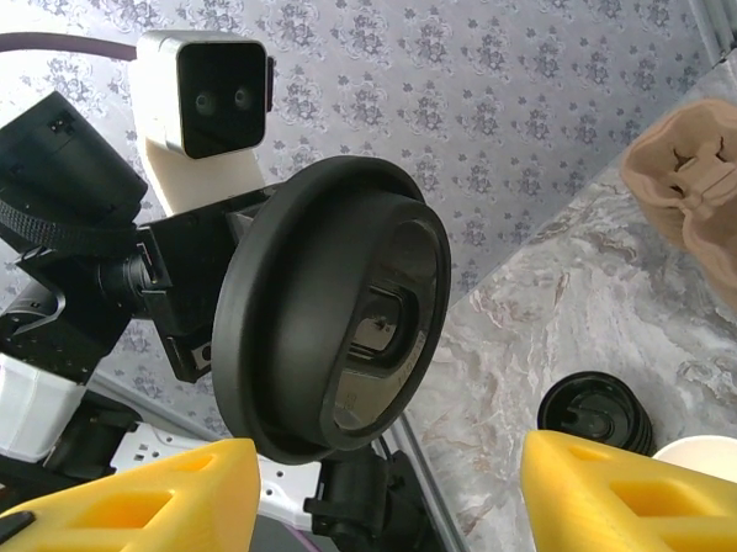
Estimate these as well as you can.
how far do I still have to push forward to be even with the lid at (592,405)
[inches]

approximately 11.0 inches

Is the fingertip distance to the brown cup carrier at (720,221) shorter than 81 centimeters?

yes

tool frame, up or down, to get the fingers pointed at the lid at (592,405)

down

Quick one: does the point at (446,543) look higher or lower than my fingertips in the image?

lower

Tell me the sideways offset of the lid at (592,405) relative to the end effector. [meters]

right by 0.193 meters

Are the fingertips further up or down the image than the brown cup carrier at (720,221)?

down

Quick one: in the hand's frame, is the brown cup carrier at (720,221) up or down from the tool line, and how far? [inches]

down by 2.3 inches

